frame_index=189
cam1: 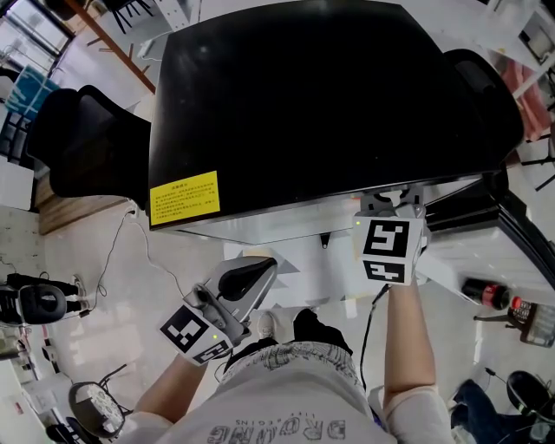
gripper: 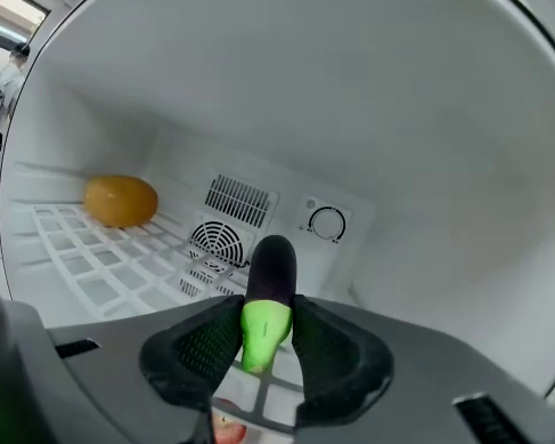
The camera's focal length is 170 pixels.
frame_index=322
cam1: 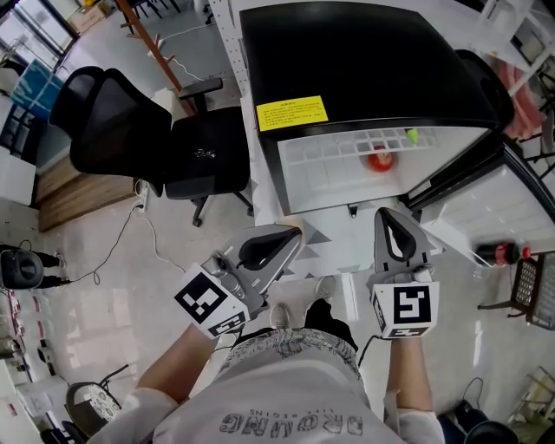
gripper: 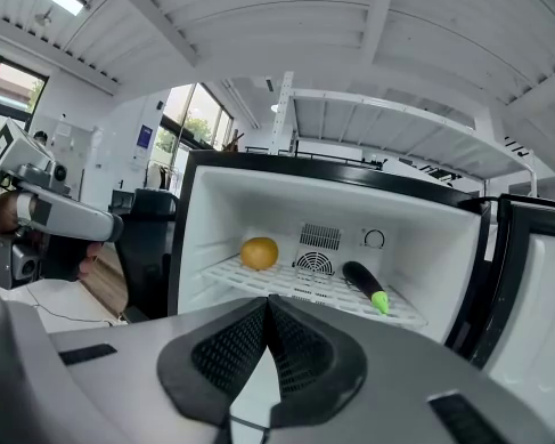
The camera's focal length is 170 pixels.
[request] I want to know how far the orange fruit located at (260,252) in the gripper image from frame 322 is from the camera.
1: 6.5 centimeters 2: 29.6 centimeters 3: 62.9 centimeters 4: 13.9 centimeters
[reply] 2
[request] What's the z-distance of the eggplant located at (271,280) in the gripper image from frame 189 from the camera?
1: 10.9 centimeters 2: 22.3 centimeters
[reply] 1
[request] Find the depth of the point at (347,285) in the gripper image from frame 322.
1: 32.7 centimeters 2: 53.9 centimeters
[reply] 1
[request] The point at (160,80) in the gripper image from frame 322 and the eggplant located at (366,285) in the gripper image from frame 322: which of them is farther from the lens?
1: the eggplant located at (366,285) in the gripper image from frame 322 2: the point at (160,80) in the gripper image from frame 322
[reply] 2
